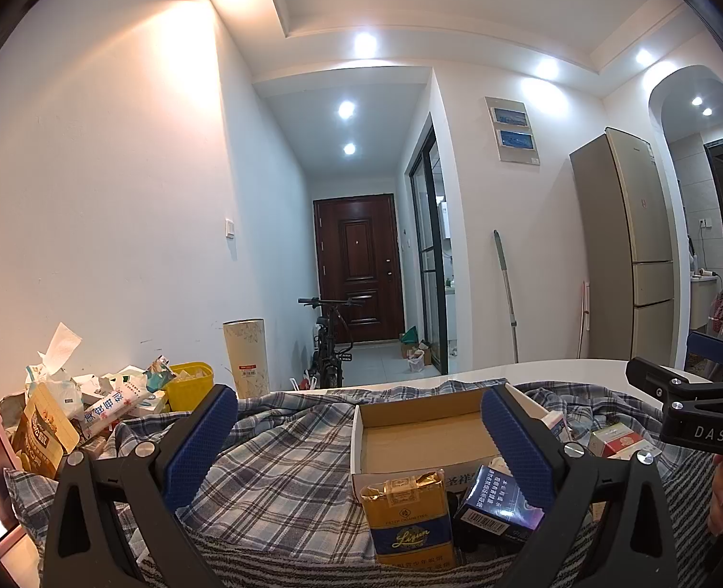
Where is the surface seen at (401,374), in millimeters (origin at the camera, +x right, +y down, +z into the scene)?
(405, 811, 2866)

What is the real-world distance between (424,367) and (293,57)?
3045mm

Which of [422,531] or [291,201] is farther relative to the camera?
[291,201]

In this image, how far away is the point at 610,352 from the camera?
4.529 feet

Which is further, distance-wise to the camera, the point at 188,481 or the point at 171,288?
the point at 171,288

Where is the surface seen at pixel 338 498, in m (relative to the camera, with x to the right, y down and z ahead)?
(-0.024, 0.215, 0.255)

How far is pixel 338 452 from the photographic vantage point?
35.4 cm

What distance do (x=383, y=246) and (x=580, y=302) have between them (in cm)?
307.9

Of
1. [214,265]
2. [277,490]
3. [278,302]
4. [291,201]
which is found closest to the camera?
[277,490]

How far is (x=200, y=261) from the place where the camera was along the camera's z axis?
108.5cm

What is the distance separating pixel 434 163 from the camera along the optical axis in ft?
8.565

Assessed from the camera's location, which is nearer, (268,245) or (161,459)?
(161,459)

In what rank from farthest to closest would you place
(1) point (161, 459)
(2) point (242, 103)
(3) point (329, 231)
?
(3) point (329, 231) → (2) point (242, 103) → (1) point (161, 459)

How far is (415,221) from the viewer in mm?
3384

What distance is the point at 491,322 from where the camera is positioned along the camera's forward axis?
5.325 feet

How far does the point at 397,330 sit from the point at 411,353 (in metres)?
1.163

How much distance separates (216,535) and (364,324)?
13.865ft

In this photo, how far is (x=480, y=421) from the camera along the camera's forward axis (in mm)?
383

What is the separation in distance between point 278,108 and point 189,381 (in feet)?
7.975

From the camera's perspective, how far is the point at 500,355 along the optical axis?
1.626 m

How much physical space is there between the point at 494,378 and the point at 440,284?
2203 mm

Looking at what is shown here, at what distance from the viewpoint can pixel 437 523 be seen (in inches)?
5.68

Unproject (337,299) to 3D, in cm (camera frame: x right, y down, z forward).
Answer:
(-36.3, 8.5, 438.3)
